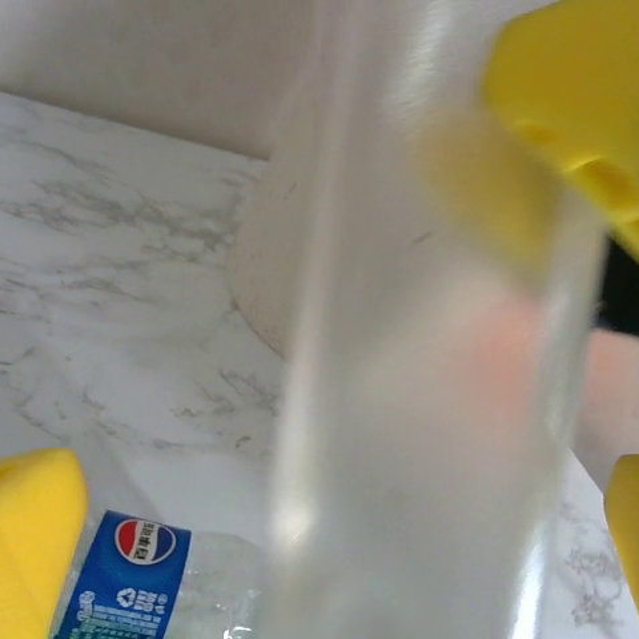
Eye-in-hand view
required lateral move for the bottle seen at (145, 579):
left
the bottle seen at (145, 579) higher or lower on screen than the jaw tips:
lower
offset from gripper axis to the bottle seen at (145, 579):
left: 8.5 cm; down: 13.2 cm
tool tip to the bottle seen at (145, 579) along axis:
6.6 cm
